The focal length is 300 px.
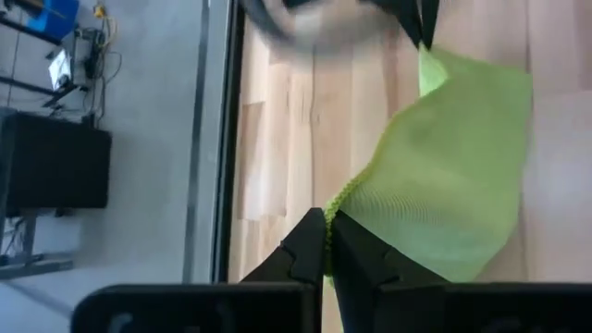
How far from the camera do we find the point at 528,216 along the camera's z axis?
261 mm

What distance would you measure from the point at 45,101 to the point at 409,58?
3.526 meters

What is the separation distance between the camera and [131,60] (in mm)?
2361

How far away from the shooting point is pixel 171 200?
74.25 inches

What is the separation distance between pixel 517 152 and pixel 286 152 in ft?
0.837

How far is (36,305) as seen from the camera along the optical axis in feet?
8.903

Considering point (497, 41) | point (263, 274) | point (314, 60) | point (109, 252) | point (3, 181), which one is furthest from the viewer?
point (109, 252)

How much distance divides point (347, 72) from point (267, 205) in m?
0.203

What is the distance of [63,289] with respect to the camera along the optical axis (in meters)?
2.495

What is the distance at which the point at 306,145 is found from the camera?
391mm

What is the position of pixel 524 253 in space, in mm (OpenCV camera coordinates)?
(199, 74, 260)

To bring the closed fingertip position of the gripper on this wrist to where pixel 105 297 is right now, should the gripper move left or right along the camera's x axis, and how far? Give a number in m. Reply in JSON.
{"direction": "left", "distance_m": 0.033}

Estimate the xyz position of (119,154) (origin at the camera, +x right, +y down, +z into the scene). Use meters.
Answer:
(-1.373, -0.116, 2.285)

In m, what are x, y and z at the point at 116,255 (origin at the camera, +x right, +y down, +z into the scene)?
(-1.317, 0.625, 2.143)

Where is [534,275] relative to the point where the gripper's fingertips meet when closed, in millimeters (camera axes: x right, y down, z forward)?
(193, 72, 145)

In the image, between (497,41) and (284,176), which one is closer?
(497,41)

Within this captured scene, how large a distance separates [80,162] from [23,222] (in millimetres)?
835

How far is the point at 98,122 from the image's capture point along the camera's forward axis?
2518 millimetres

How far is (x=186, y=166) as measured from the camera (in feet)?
6.071

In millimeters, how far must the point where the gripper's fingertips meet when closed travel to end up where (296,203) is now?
280

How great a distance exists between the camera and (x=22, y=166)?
1.863 meters

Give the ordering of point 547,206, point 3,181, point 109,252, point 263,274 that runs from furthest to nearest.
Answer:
point 109,252
point 3,181
point 547,206
point 263,274

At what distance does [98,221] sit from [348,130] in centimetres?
258.5

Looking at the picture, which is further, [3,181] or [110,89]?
[110,89]

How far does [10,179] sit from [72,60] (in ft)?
4.518

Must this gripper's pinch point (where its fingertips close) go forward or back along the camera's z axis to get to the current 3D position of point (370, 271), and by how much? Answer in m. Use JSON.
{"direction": "back", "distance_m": 0.047}

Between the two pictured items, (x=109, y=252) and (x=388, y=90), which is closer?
(x=388, y=90)
